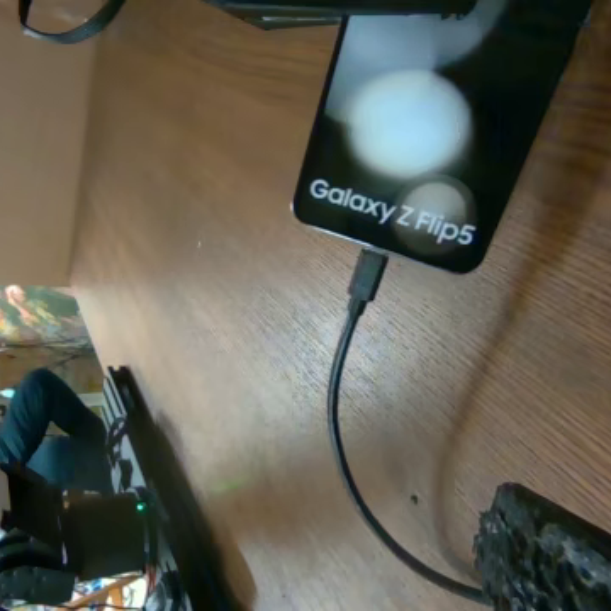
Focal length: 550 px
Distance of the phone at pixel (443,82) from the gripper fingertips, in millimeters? 144 mm
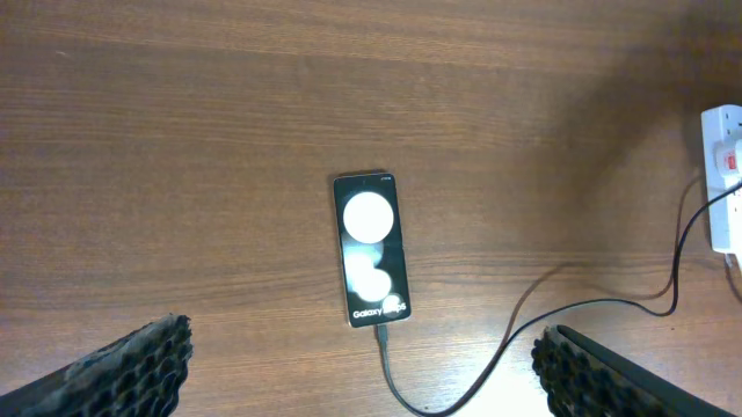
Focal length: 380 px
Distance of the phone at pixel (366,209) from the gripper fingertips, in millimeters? 327 mm
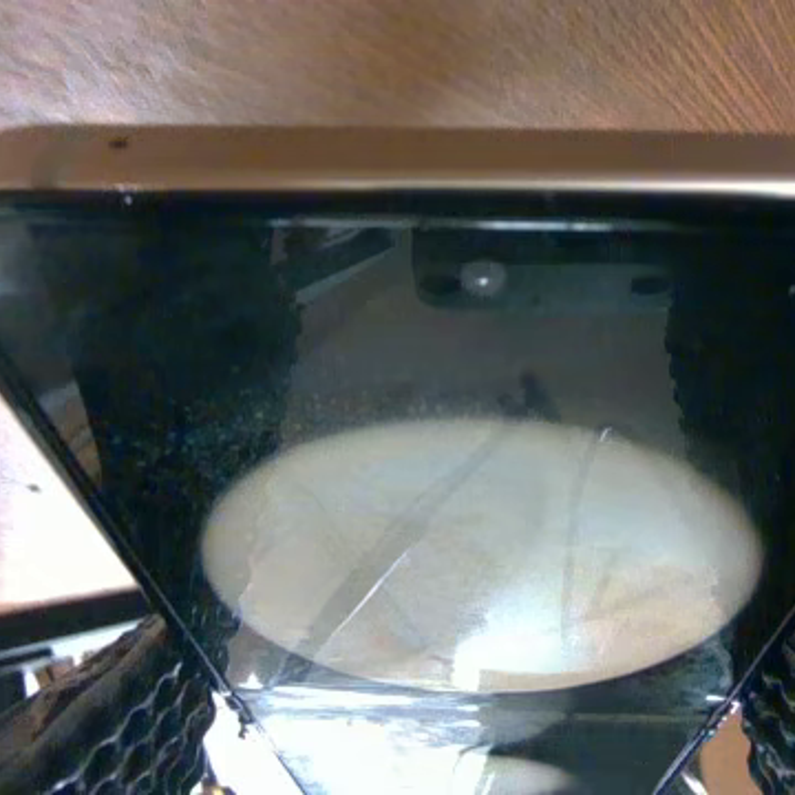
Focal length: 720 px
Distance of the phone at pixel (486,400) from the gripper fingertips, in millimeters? 49 mm
